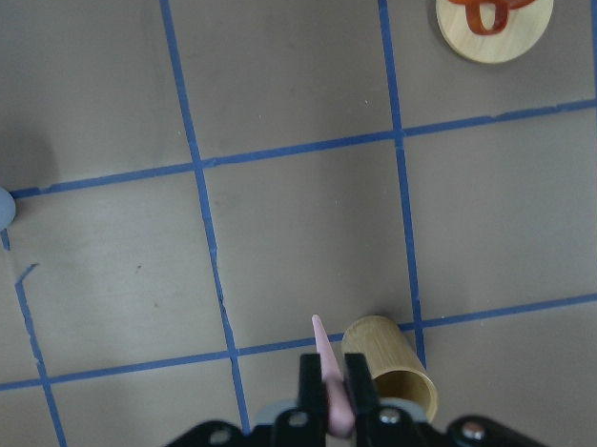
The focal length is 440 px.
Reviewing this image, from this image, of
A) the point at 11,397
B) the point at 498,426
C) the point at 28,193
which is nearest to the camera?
the point at 498,426

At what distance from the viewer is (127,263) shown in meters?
0.54

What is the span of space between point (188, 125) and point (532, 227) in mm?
431

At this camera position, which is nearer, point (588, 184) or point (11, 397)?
point (588, 184)

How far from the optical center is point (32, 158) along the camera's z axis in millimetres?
517

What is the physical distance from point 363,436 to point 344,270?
42.7 cm

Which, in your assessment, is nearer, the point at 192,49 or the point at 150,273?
the point at 192,49

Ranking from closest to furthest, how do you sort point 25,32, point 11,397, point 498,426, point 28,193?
point 498,426 < point 25,32 < point 28,193 < point 11,397

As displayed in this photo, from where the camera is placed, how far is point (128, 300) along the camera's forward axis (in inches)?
21.74

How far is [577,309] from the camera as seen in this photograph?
1.826 feet

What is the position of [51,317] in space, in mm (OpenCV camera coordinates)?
(-310, 119, 556)

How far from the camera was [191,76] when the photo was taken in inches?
19.68

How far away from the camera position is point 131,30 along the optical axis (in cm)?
48.9

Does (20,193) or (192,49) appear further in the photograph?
(20,193)

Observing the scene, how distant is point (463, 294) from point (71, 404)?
0.53 m

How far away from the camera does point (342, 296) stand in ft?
1.81

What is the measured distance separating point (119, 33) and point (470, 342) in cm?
56.1

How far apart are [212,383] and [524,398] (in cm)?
41.2

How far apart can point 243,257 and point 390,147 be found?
22.1cm

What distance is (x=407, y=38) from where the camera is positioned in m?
0.49

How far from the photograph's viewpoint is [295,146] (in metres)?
0.52

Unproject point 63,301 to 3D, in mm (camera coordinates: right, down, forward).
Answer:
(-293, 98, 552)

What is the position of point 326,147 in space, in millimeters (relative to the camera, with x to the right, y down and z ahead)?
(33, -90, 516)
